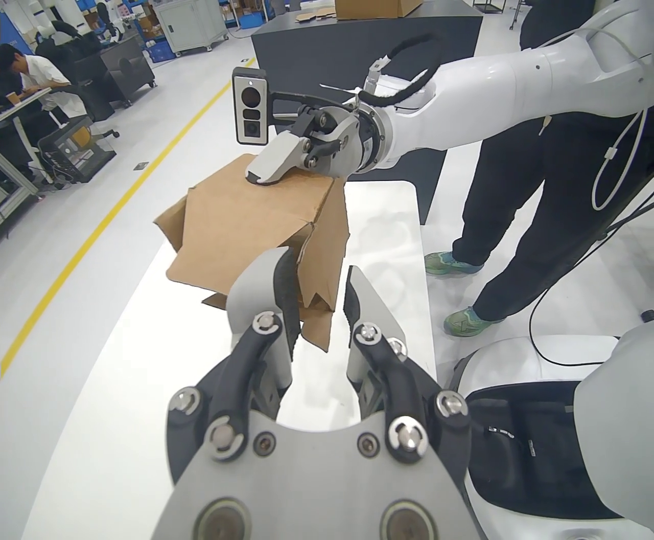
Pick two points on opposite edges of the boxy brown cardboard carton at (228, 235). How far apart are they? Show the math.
Actual size ≈ 13.7 cm
Edge pixels: (158, 217), (341, 266)
Apparent size = √((341 - 158)² + (266 - 217)²) = 189 px
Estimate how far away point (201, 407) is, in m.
0.067
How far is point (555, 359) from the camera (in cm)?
60.7
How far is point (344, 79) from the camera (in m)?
0.840
